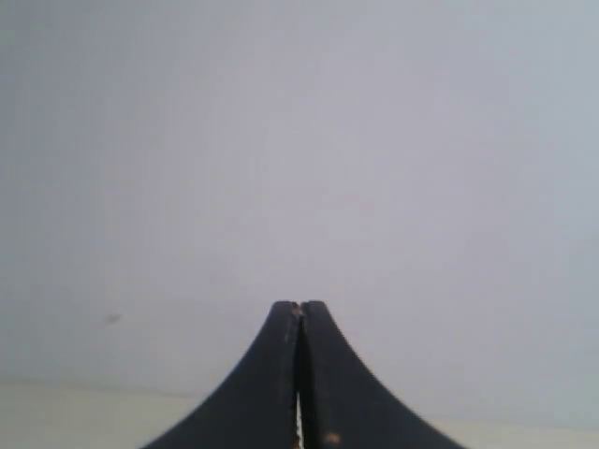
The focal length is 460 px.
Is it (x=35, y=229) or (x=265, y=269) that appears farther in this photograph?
(x=35, y=229)

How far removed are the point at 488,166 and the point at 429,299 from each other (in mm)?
194

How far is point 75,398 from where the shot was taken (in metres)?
0.730

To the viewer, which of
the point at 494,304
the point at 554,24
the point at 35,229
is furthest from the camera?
the point at 35,229

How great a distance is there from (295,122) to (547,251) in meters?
0.366

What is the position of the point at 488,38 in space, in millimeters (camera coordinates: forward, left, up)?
(562, -230, 203)

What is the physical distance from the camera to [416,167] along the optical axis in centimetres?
60.4

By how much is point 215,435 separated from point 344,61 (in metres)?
0.581

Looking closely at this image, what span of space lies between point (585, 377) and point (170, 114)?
664 millimetres

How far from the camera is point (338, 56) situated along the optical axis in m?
0.597

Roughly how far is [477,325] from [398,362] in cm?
12.1

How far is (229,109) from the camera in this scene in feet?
2.081

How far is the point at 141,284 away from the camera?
701 mm

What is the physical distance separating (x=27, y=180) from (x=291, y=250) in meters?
0.416

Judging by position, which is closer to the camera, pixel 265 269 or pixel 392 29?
pixel 392 29

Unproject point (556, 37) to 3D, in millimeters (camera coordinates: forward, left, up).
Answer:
(548, -304, 199)

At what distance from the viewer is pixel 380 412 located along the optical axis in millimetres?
70

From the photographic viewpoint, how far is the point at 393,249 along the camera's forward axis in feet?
2.062

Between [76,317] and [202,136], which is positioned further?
[76,317]

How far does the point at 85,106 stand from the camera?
0.670m

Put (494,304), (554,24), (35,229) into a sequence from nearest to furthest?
1. (554,24)
2. (494,304)
3. (35,229)

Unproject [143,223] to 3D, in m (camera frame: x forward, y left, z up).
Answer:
(0.685, 0.228, -0.025)

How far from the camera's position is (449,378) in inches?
25.48
